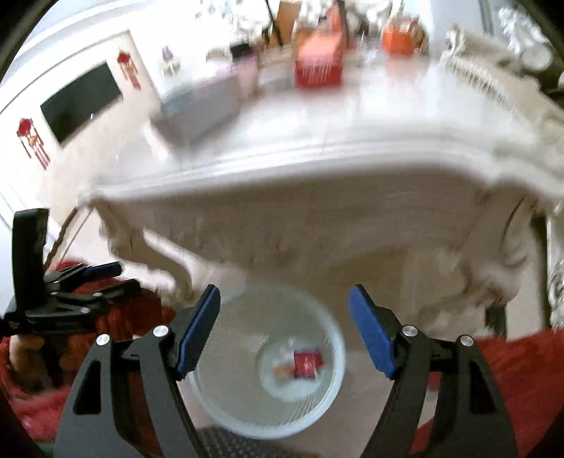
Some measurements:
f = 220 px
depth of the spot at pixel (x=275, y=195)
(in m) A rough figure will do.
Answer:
That's 0.16 metres.
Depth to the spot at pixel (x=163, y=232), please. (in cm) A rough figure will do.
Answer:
That's 32 centimetres.
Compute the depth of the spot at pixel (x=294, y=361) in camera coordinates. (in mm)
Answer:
I'd estimate 404 millimetres.
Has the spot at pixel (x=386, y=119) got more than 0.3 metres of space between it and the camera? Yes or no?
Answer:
No
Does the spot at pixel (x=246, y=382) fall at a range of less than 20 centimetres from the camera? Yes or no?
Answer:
No
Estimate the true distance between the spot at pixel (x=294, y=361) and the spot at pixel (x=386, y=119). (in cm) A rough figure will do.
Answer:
Roughly 45 centimetres.
